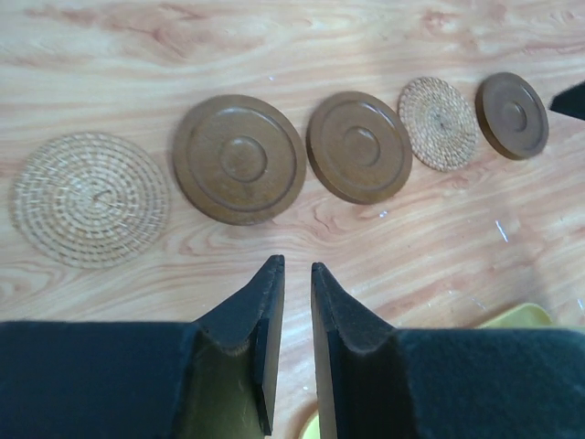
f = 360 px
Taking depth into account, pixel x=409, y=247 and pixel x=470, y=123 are 170 mm apart.
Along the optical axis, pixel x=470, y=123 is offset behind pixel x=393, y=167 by 59 mm.
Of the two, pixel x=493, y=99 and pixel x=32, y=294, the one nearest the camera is pixel x=32, y=294.
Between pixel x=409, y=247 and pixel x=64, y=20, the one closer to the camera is pixel x=64, y=20.
